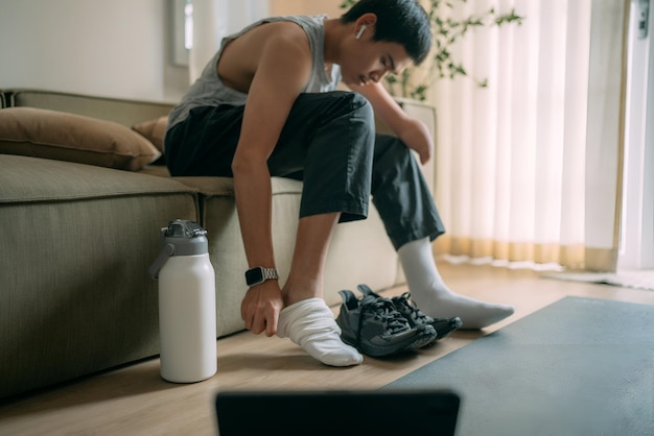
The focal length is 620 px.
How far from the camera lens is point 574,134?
89.1 inches

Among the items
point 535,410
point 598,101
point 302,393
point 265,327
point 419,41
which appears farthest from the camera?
point 598,101

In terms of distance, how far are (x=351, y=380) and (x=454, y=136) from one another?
5.65 feet

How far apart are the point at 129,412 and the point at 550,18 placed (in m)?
2.05

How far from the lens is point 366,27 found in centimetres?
133

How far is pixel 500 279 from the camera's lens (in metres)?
2.15

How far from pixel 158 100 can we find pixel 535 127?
143cm

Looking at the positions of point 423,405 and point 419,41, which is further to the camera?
point 419,41

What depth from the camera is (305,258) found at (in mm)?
1157

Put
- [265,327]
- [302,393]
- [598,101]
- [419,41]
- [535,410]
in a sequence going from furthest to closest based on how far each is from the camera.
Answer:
[598,101], [419,41], [265,327], [535,410], [302,393]

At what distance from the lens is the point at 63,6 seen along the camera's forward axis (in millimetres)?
2041

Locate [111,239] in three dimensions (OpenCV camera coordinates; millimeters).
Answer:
(-377, 37, 1081)

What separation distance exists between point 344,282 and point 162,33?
1.31m

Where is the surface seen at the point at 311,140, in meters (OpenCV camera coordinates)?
(-0.03, -0.16, 1.30)

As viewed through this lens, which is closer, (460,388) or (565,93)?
(460,388)

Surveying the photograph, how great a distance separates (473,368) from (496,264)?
1.41 m

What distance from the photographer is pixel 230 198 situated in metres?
1.29

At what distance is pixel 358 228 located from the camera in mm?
1705

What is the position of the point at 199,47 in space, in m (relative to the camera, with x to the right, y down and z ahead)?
(-0.50, -0.67, 2.44)

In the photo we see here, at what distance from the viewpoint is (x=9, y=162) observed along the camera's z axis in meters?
1.08

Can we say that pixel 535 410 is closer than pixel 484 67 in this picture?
Yes

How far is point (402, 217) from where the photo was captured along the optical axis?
143 cm

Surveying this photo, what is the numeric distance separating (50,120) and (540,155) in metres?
1.73
